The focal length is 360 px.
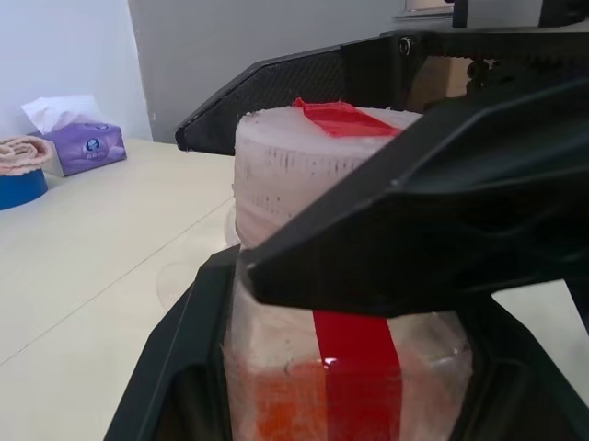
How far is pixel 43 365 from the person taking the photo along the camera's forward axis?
245 mm

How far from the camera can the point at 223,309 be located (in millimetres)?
66

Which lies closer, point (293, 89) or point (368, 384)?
point (368, 384)

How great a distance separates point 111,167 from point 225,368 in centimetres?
63.6

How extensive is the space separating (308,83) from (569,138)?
0.198ft

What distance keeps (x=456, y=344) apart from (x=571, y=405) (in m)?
0.018

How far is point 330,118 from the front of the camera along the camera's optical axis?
0.069 meters

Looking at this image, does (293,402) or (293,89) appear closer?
(293,402)

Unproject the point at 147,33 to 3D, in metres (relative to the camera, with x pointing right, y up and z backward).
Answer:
(-0.300, 0.386, -0.733)

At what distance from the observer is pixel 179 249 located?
1.232 feet

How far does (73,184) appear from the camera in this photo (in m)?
0.543

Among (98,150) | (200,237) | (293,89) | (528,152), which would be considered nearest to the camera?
(528,152)

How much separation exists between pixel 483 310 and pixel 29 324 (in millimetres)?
327

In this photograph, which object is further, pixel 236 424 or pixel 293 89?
pixel 293 89

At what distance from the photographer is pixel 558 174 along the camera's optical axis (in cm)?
4.9

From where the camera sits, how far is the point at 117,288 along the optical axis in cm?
31.7

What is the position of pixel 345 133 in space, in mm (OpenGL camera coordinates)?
(9, 15, -62)

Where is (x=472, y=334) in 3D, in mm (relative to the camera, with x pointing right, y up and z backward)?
(31, -20, -62)

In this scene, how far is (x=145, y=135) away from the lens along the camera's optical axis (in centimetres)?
82.6

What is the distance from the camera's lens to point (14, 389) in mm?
228

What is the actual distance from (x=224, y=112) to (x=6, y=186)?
0.517 metres

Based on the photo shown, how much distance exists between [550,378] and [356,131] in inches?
2.00

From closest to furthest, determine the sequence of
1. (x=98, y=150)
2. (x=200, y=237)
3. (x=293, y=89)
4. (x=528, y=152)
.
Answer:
(x=528, y=152), (x=293, y=89), (x=200, y=237), (x=98, y=150)
